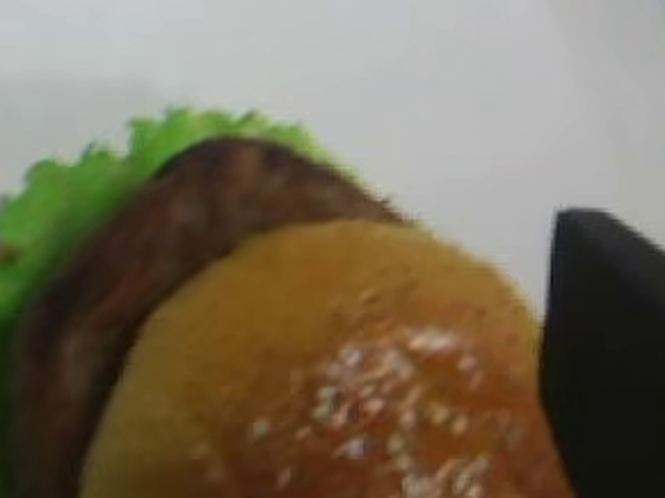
Give me the range from the camera to the dark patty near (x=149, y=245).
A: 88mm B: 179mm C: 43mm D: 21mm
B

how far is it the surface at (x=309, y=250) to the dark patty near (x=149, y=245)
A: 42mm B: 27mm
B

Compute the norm of the vector from the surface at (x=378, y=243) to the surface at (x=78, y=407).
A: 158mm B: 90mm C: 279mm D: 51mm
D

